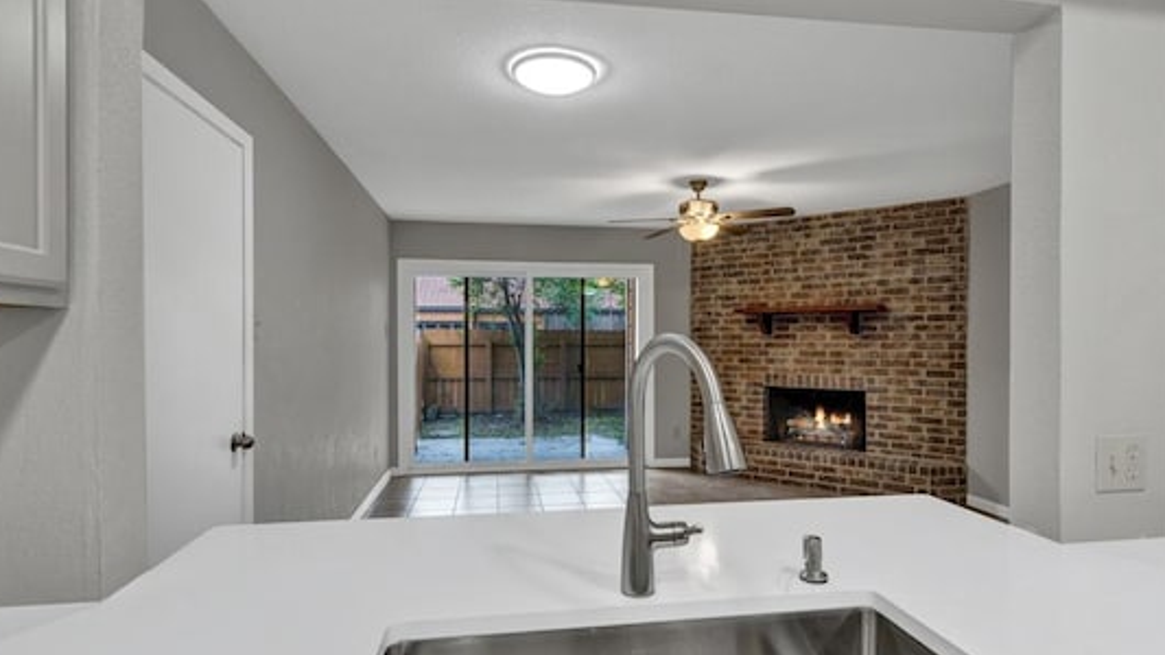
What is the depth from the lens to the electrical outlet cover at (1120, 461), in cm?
127.1
